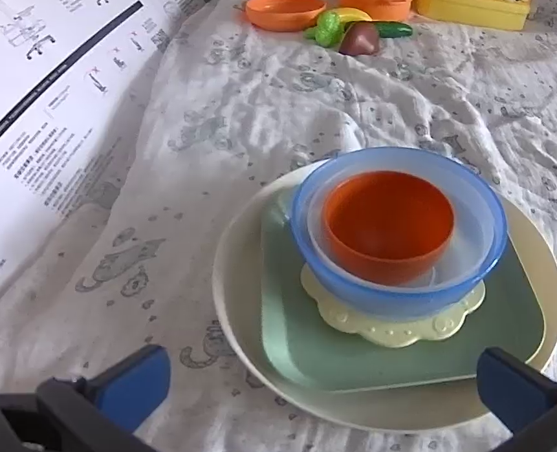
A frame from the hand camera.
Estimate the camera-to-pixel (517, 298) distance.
around 22.7 cm
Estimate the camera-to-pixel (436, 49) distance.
around 46.8 cm
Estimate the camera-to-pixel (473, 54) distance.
around 47.0 cm
